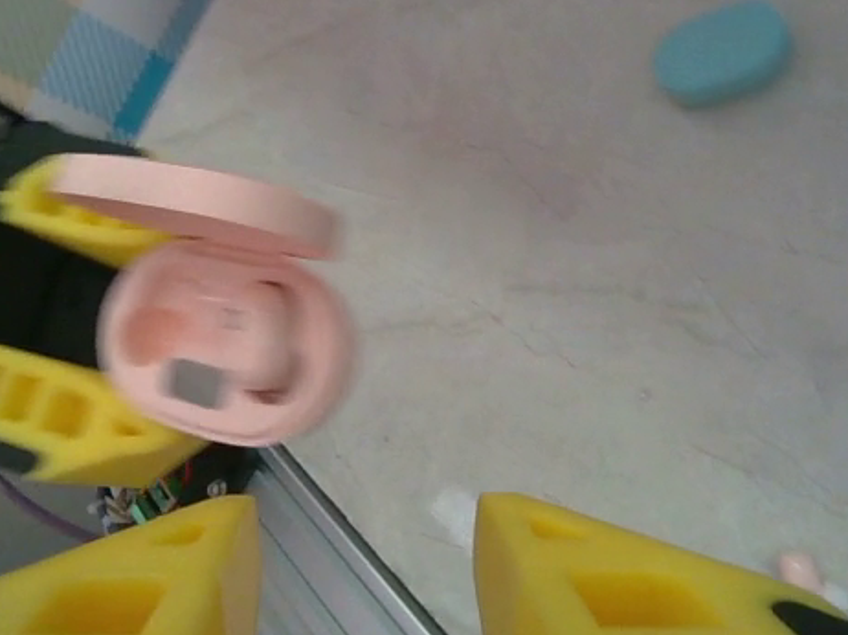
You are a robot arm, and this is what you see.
If the image were rotated 180 degrees, which side would the blue oval case at x=720, y=52 be on, left or right?
Left
To push the blue oval case at x=720, y=52 off the farther of the photo's left and right edges, which side of it do I poke, right or left?
Right
Assuming x increases rightward, does the open case at x=224, y=340 have a smaller x-coordinate than the image's centre pixel?
Yes
